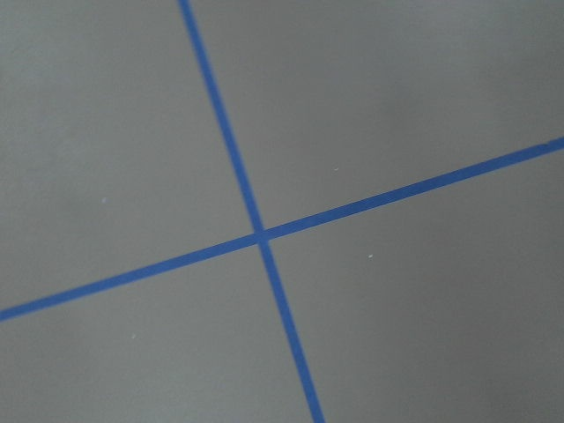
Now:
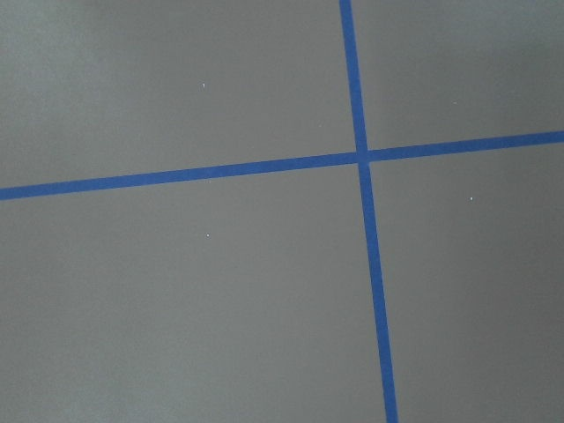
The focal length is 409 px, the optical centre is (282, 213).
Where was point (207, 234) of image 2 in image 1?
[133, 336]
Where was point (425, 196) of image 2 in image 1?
[326, 262]
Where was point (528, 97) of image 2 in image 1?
[405, 149]
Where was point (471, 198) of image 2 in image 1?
[370, 255]
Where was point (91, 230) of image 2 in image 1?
[30, 351]
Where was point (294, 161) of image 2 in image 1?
[199, 253]
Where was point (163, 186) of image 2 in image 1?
[86, 299]
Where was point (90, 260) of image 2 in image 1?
[34, 379]
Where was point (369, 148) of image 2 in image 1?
[265, 228]
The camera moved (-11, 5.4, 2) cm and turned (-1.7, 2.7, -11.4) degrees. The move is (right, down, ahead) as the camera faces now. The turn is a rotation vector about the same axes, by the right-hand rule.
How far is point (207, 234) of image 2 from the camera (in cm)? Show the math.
Match in image 1: (133, 336)
Lens distortion: small
Without the rotation = (133, 336) rotated by (1.7, -2.7, 11.4) degrees = (91, 291)
Disparity in x = 91 - 207 = -116 px
Pixels from centre = 91 - 282 = -191 px
Depth = (focal length * move right - pixels from centre * move ahead) / disparity = (409 * (-11) - (-191) * 2) / (-116) = (-4499 - (-382)) / (-116) = -4117 / (-116) = 35.5 cm
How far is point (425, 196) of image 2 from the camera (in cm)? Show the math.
Match in image 1: (326, 262)
Lens distortion: small
Without the rotation = (326, 262) rotated by (1.7, -2.7, 11.4) degrees = (297, 255)
Disparity in x = 297 - 425 = -128 px
Pixels from centre = 297 - 282 = 15 px
Depth = (focal length * move right - pixels from centre * move ahead) / disparity = (409 * (-11) - 15 * 2) / (-128) = (-4499 - 30) / (-128) = -4529 / (-128) = 35.4 cm
